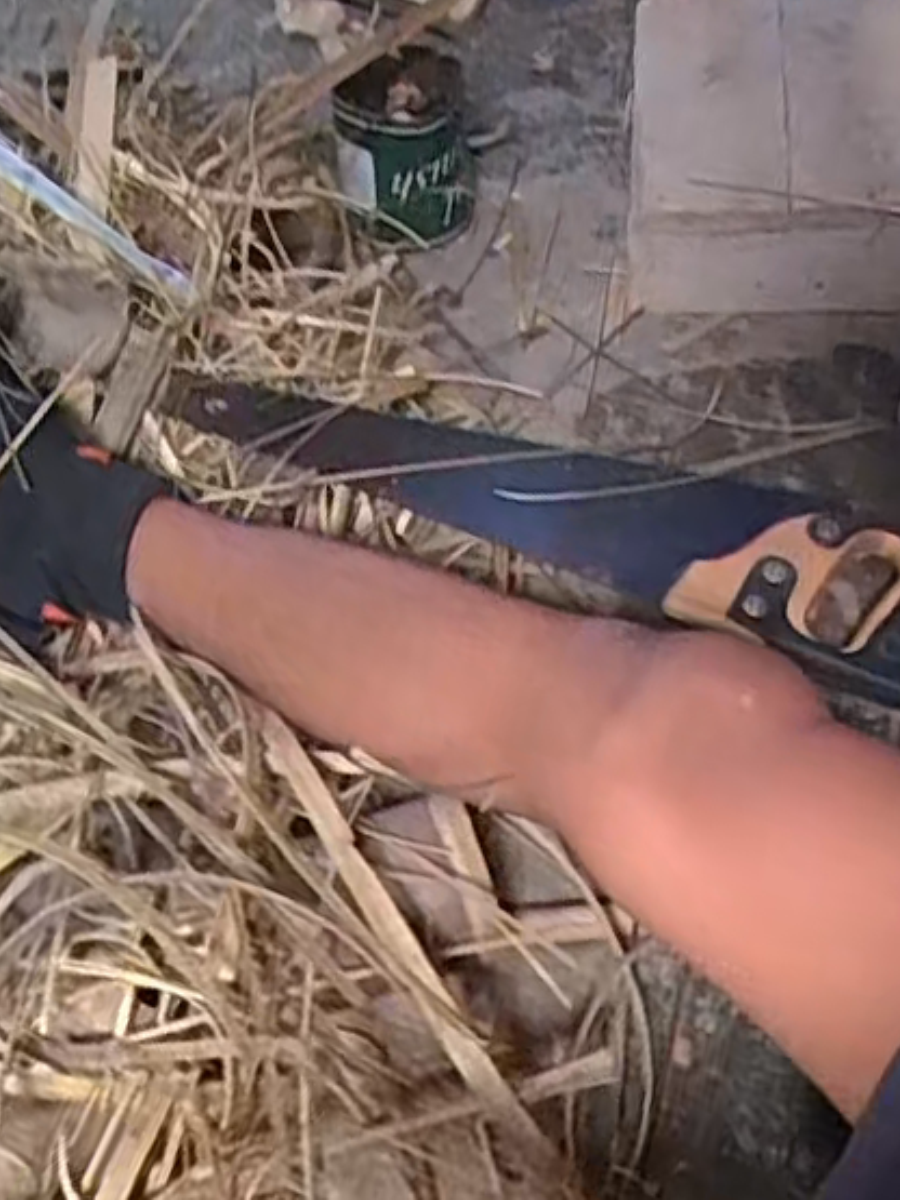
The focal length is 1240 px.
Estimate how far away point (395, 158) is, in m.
0.870
